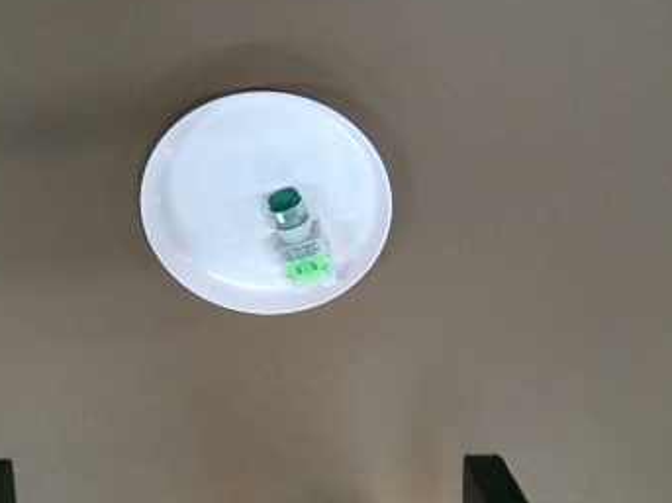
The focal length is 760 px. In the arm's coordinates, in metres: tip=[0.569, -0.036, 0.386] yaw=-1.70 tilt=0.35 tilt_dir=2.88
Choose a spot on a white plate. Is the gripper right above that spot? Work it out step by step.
White plate: pixel (249, 143)
Going straight down, the gripper lands at: (294, 28)
Offset right in the image ≈ -0.033 m
Offset up in the image ≈ -0.083 m
Image right, in the arm's axes = (cos(yaw), sin(yaw)) = (cos(-1.70), sin(-1.70)) = (-0.129, -0.992)
Image up, in the arm's axes = (-sin(yaw), cos(yaw)) = (0.992, -0.129)
Move = offset right * image right + offset up * image up = -0.033 * (-0.129, -0.992) + (-0.083) * (0.992, -0.129) = (-0.078, 0.043) m
New position = tip + move = (0.569, -0.036) + (-0.078, 0.043) = (0.491, 0.007) m
Length of the move = sqrt((-0.078)^2 + 0.043^2) = 0.089 m
Lined up (within 0.02 m)? 0.089 >= 0.02, so no
